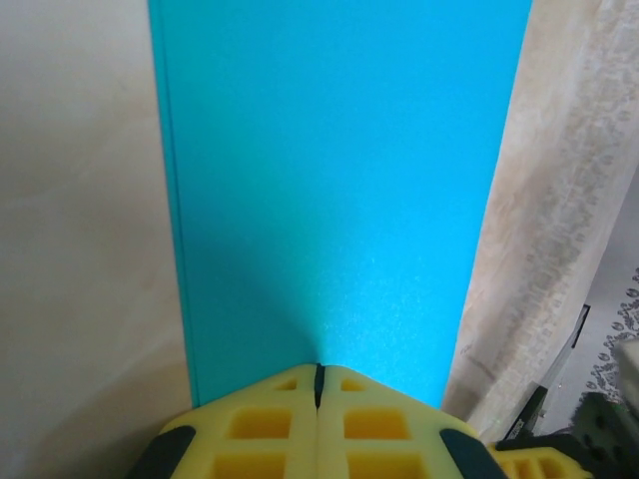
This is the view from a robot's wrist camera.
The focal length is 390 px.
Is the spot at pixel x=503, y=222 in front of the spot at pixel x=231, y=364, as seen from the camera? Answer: nope
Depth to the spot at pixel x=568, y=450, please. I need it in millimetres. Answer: 183 mm
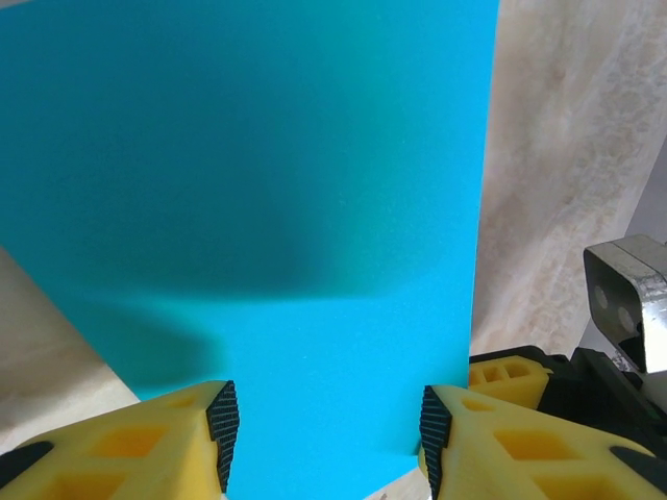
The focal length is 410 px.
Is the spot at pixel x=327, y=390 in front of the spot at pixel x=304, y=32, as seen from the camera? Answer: nope
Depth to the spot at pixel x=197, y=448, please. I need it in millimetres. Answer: 70 mm
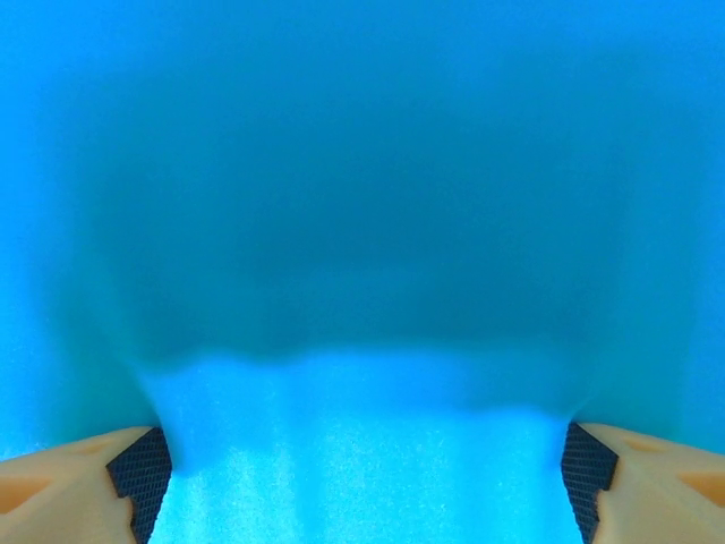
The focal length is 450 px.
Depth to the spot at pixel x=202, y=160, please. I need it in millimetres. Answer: 71 mm
